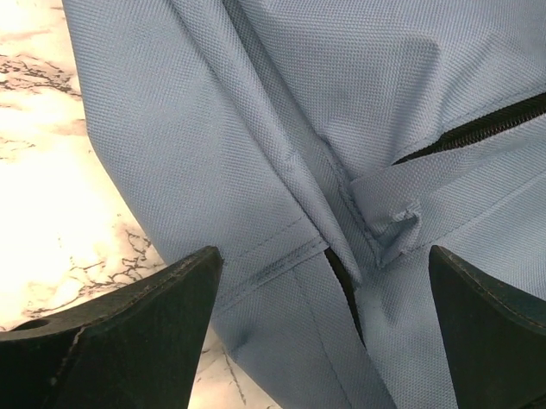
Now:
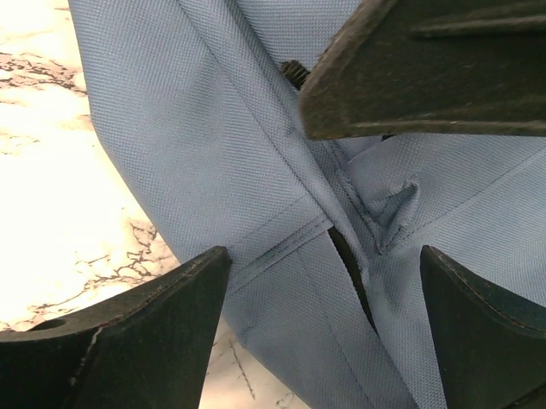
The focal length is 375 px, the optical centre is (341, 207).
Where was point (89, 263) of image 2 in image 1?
[84, 269]
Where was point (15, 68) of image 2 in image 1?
[10, 70]
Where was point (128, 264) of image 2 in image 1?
[123, 270]
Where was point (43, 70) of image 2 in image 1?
[39, 72]
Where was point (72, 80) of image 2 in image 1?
[68, 83]
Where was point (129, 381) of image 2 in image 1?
on the gripper
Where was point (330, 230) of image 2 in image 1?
[327, 251]
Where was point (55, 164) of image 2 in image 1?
[51, 169]
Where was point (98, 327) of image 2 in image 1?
on the gripper
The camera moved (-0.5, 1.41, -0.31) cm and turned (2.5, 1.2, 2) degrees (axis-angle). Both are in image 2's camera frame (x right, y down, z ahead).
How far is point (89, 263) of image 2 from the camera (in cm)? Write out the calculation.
Match in image 1: (84, 269)
Lens distortion: small
Without the rotation = (84, 269) rotated by (-2.5, -1.2, -2) degrees = (73, 296)
Disparity in y = 296 - 263 = 33 px
Pixels from centre = 296 - 207 = 89 px
Depth = (focal length × move down - pixels from centre × move ahead) / disparity = (375 × 1.41 - 89 × (-0.31)) / 33 = (528.75 - (-27.59)) / 33 = 556.34 / 33 = 16.9 cm
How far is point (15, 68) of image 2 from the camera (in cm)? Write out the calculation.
Match in image 1: (10, 70)
Lens distortion: small
Without the rotation = (10, 70) rotated by (-2.5, -1.2, -2) degrees = (-4, 98)
Disparity in y = 98 - 68 = 30 px
Pixels from centre = 98 - 207 = -109 px
Depth = (focal length × move down - pixels from centre × move ahead) / disparity = (375 × 1.41 - (-109) × (-0.31)) / 30 = (528.75 - 33.79) / 30 = 494.96 / 30 = 16.5 cm
